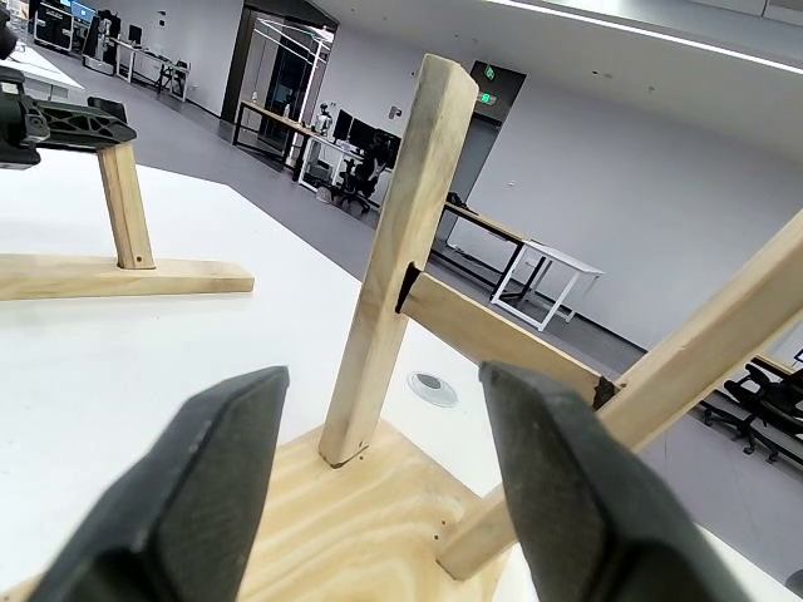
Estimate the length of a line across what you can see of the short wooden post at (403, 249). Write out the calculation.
Actual size: about 21.1 cm
Edge pixels: (346, 462), (454, 62)
Apparent size = sqrt((454 - 346)^2 + (462 - 62)^2) = 414 px
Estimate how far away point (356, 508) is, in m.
0.211
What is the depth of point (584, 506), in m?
0.057
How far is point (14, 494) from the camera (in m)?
0.166
